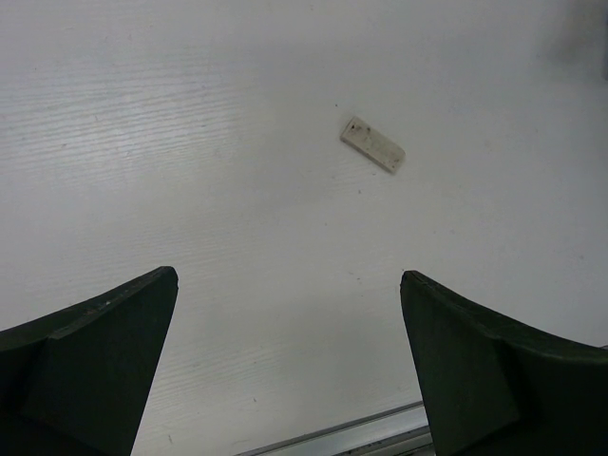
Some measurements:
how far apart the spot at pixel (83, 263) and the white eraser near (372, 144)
24.4 centimeters

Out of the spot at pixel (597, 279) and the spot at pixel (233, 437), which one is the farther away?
The spot at pixel (597, 279)

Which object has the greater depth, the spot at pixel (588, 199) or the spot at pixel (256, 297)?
The spot at pixel (588, 199)

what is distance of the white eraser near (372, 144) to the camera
30.4 centimeters

